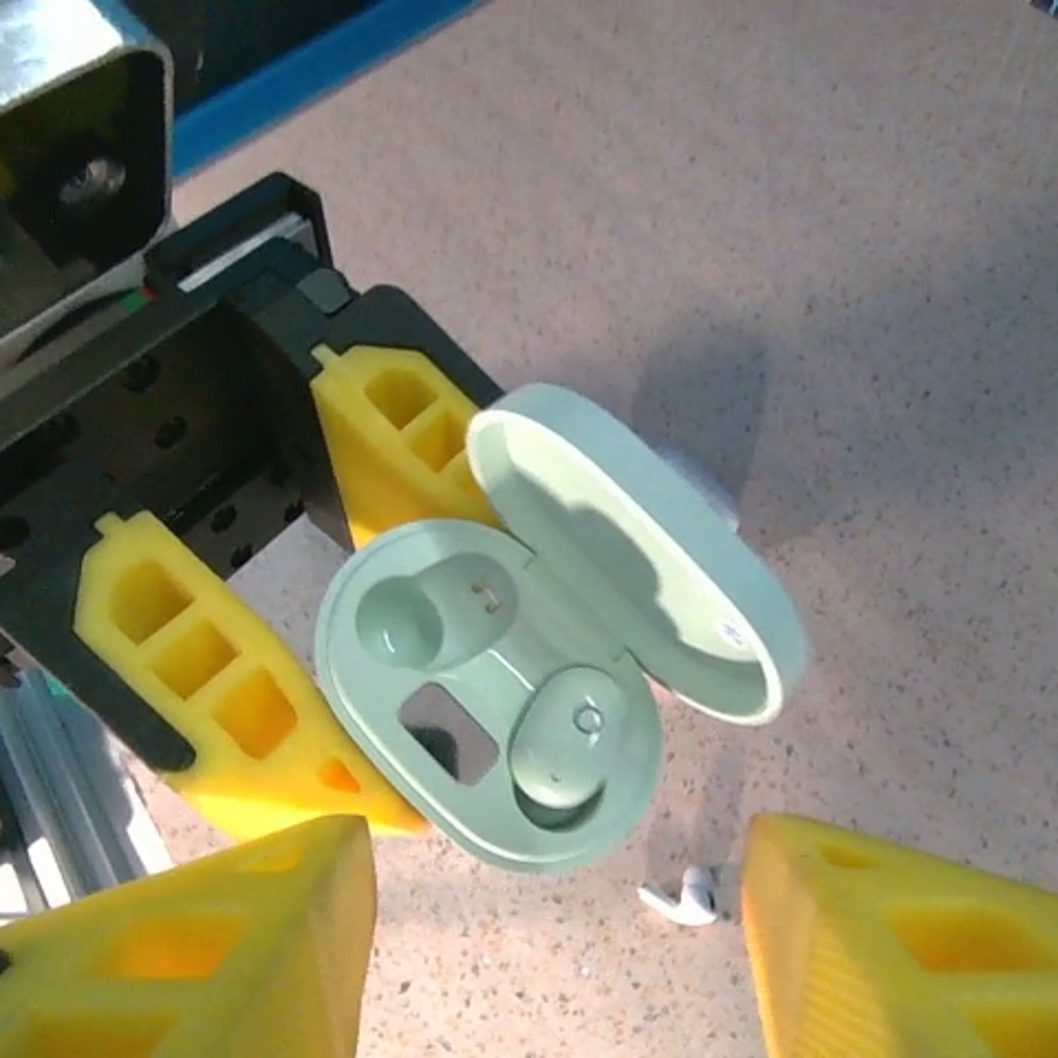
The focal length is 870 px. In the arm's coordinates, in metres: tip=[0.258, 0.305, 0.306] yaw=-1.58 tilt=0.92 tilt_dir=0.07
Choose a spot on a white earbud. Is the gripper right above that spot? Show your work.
White earbud: at (686, 898)
Where the gripper would land: (582, 884)
Error right in the image ≈ 0.024 m
Error up in the image ≈ 0.012 m
Image right, in the arm's axes = (cos(yaw), sin(yaw)) = (cos(-1.58), sin(-1.58)) = (-0.009, -1.000)
Image up, in the arm's axes = (-sin(yaw), cos(yaw)) = (1.000, -0.009)
Move = error right × image right + error up × image up = 0.024 × (-0.009, -1.000) + 0.012 × (1.000, -0.009) = (0.012, -0.024) m
Target = tip + move = (0.258, 0.305) + (0.012, -0.024) = (0.270, 0.281) m
Length of the move = √(0.012² + (-0.024)²) = 0.027 m
Lined up (within 0.02 m)? 0.027 ≥ 0.02, so no
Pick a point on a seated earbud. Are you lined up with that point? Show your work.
Seated earbud: at (576, 739)
Where the gripper would land: (582, 884)
Error right in the image ≈ 0.000 m
Error up in the image ≈ 0.020 m
Image right, in the arm's axes = (cos(yaw), sin(yaw)) = (cos(-1.58), sin(-1.58)) = (-0.009, -1.000)
Image up, in the arm's axes = (-sin(yaw), cos(yaw)) = (1.000, -0.009)
Move = error right × image right + error up × image up = 0.000 × (-0.009, -1.000) + 0.020 × (1.000, -0.009) = (0.020, 0.000) m
Target = tip + move = (0.258, 0.305) + (0.020, 0.000) = (0.278, 0.305) m
Length of the move = √(0.020² + 0.000²) = 0.02000 m
Lined up (within 0.02 m)? 0.02000 ≥ 0.02, so no
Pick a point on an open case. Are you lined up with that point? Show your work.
Open case: at (499, 706)
Where the gripper would land: (582, 884)
Error right in the image ≈ -0.011 m
Error up in the image ≈ 0.025 m
Image right, in the arm's axes = (cos(yaw), sin(yaw)) = (cos(-1.58), sin(-1.58)) = (-0.009, -1.000)
Image up, in the arm's axes = (-sin(yaw), cos(yaw)) = (1.000, -0.009)
Move = error right × image right + error up × image up = -0.011 × (-0.009, -1.000) + 0.025 × (1.000, -0.009) = (0.025, 0.011) m
Target = tip + move = (0.258, 0.305) + (0.025, 0.011) = (0.283, 0.316) m
Length of the move = √(0.025² + 0.011²) = 0.027 m
Lined up (within 0.02 m)? 0.027 ≥ 0.02, so no
